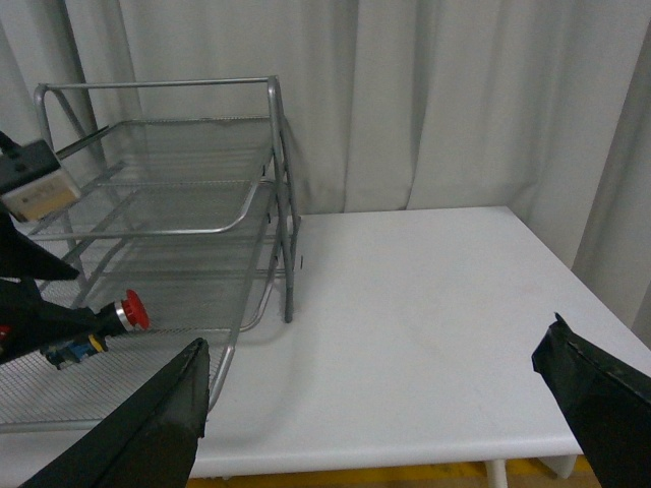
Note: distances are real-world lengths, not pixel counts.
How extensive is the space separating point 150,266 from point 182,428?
581 mm

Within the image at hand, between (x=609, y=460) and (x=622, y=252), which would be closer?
(x=609, y=460)

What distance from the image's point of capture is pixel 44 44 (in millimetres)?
558

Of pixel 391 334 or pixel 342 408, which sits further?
pixel 391 334

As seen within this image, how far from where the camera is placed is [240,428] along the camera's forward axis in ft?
1.248

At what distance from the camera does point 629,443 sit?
74 millimetres

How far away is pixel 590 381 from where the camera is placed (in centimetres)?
8.2

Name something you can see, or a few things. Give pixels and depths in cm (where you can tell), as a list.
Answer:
- rack [274, 154]: 49.1 cm
- button [130, 310]

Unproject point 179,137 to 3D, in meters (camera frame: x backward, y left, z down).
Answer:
(-0.641, 0.233, -0.177)

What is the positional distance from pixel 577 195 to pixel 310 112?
1.517 feet

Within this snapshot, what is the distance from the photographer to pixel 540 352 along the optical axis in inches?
3.96

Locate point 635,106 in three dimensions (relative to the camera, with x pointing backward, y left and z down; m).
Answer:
(-0.629, -0.485, -0.224)

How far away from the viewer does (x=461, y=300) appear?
54.1cm

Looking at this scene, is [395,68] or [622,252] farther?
[622,252]

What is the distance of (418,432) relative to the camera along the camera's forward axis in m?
0.372

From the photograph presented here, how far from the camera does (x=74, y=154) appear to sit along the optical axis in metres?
0.519

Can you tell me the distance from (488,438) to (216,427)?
252 mm

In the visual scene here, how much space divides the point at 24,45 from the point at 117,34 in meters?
0.125
